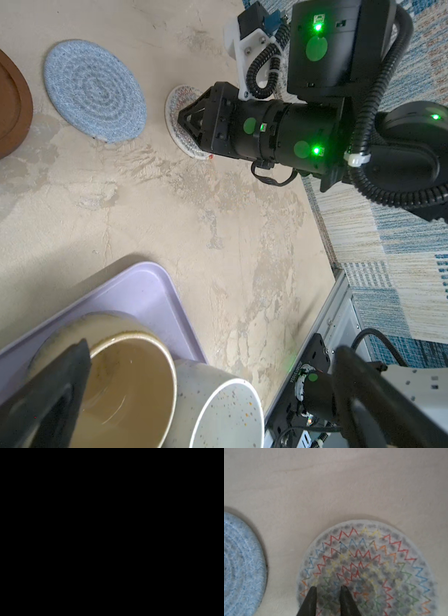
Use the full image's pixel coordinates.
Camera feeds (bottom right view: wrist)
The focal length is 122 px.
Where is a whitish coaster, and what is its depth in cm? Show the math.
Pixel: (382, 569)
Edge pixels: (297, 577), (433, 577)
Size in pixels = 433 − 297 = 136 px
Actual size ≈ 10.6 cm
Distance from the camera = focal length × actual size / size in pixels = 122 × 10.6 / 136 = 9.5 cm
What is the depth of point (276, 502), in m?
0.11
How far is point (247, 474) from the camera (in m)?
0.12
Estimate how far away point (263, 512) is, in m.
0.11
